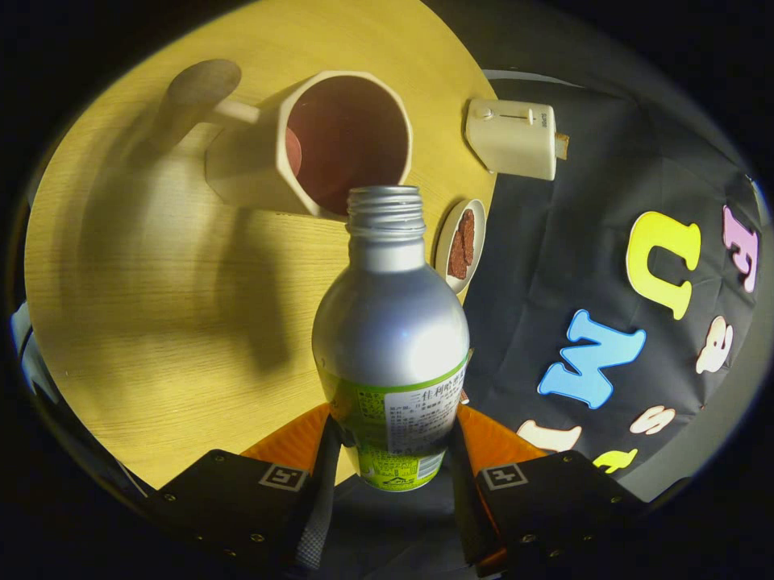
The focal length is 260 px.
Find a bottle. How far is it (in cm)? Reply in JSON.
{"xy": [391, 338], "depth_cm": 8.0}
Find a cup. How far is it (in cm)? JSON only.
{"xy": [314, 145], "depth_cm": 17.8}
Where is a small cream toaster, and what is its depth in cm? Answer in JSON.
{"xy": [513, 137], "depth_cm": 33.6}
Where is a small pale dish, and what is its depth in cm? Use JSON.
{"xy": [461, 243], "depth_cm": 50.4}
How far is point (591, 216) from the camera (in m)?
0.555
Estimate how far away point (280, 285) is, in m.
0.240
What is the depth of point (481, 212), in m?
0.528
